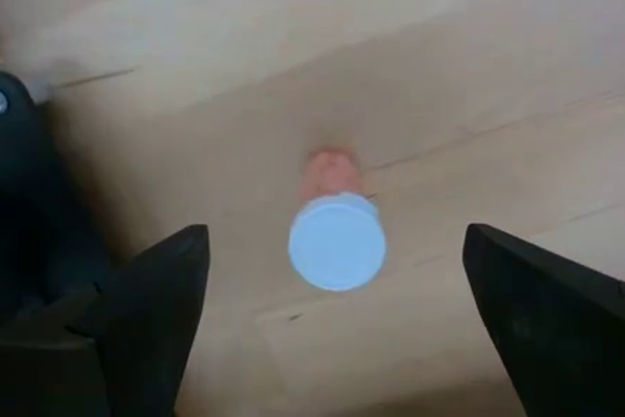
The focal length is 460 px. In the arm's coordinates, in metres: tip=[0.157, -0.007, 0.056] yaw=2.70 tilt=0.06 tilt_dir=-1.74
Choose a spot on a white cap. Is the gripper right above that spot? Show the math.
White cap: at (338, 241)
Going straight down, the gripper lands at: (330, 225)
Offset right in the picture: about 0.003 m
Offset up in the picture: about -0.005 m
Picture right, in the arm's axes = (cos(yaw), sin(yaw)) = (cos(2.70), sin(2.70)) = (-0.904, 0.427)
Picture up, in the arm's axes = (-sin(yaw), cos(yaw)) = (-0.427, -0.904)
Move = offset right * picture right + offset up * picture up = 0.003 * (-0.904, 0.427) + (-0.005) * (-0.427, -0.904) = (-0.001, 0.006) m
New position = tip + move = (0.157, -0.007) + (-0.001, 0.006) = (0.156, -0.001) m
Distance to move = sqrt((-0.001)^2 + 0.006^2) = 0.006 m
Lined up (within 0.02 m)? 0.006 < 0.02, so yes
